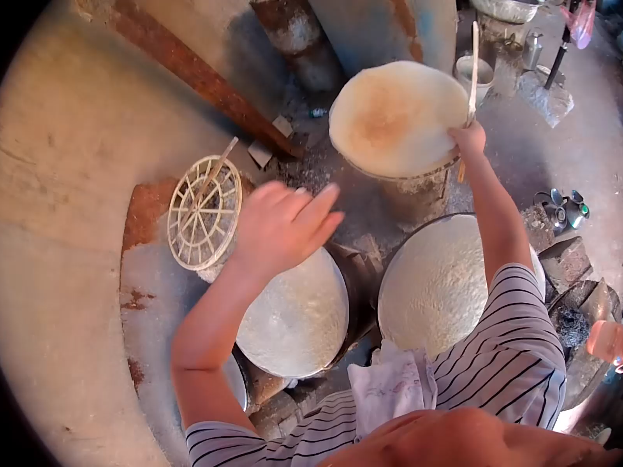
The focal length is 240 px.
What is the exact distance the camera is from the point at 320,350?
1.611ft

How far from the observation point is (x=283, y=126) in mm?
1637

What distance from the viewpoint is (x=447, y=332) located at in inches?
15.66

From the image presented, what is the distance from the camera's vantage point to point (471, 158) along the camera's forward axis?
1.173 feet

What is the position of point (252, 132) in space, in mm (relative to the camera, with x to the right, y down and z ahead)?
(-353, -581, 1275)

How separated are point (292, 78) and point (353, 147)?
1631mm

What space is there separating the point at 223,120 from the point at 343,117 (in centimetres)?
86.5

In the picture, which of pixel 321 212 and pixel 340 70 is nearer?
pixel 321 212

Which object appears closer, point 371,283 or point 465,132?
point 465,132

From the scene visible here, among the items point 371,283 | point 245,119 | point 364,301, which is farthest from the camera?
point 245,119

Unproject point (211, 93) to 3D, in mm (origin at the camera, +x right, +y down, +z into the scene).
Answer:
(-501, -661, 938)

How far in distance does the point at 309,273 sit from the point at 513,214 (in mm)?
421

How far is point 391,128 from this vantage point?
0.510m

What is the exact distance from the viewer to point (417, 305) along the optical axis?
441 millimetres

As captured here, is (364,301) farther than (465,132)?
Yes

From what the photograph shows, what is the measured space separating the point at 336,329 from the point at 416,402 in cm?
31.8

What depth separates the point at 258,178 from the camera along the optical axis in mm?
1584

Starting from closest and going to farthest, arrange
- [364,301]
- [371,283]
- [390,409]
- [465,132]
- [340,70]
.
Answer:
[390,409] < [465,132] < [371,283] < [364,301] < [340,70]

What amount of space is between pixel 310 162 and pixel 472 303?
140.9cm

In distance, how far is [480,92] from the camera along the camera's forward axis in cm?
103.5

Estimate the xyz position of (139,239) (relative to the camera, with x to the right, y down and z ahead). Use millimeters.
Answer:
(-761, 32, 853)

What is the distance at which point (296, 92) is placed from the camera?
167.0 centimetres

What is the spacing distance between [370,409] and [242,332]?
19.50 inches
